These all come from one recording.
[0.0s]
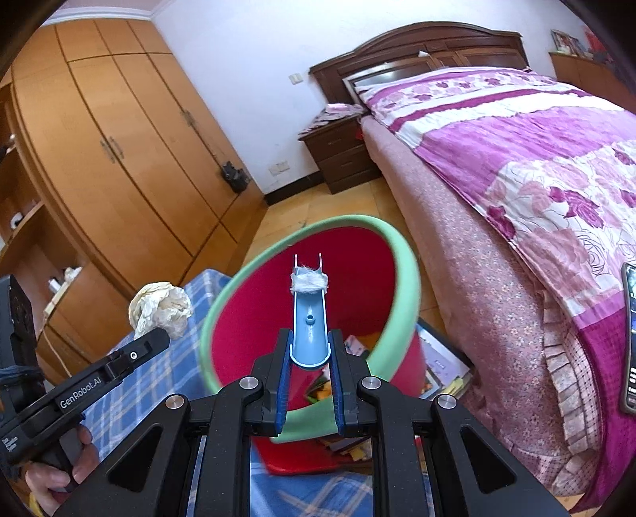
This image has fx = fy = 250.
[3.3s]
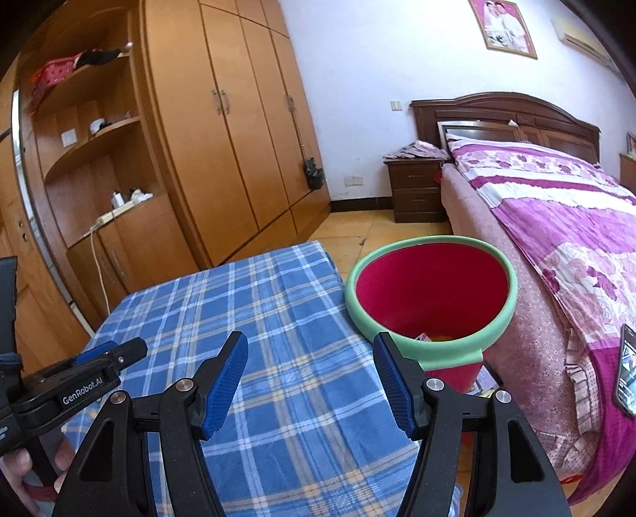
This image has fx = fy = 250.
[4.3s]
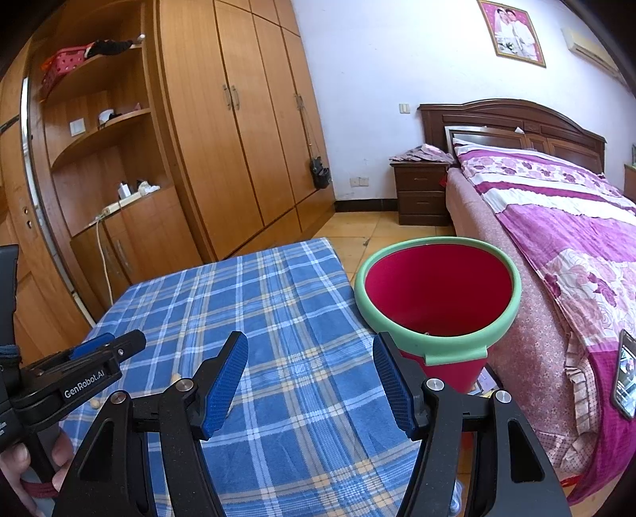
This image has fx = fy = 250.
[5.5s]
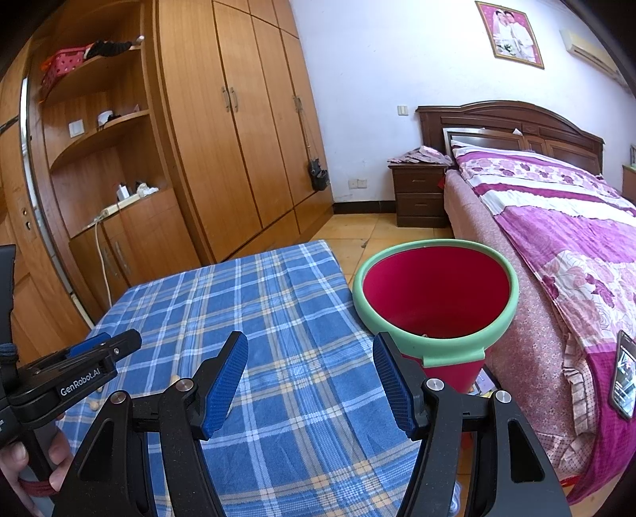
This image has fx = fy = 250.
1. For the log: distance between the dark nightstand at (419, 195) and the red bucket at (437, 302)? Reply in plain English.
About 151 centimetres apart.
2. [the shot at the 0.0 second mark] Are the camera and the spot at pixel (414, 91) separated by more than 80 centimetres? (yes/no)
Yes
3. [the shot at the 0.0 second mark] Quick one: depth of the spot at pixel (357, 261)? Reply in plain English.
It's roughly 31 centimetres from the lens.
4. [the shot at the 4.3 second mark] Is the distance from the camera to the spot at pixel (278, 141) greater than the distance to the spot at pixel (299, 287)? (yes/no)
Yes
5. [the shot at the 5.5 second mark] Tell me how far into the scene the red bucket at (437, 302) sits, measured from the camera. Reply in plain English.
It's 44 centimetres away.
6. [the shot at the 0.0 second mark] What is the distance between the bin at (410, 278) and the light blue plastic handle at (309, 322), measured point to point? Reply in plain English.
Looks like 9 centimetres.
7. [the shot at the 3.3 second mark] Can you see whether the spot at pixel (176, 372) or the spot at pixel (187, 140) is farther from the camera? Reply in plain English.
The spot at pixel (187, 140) is farther.
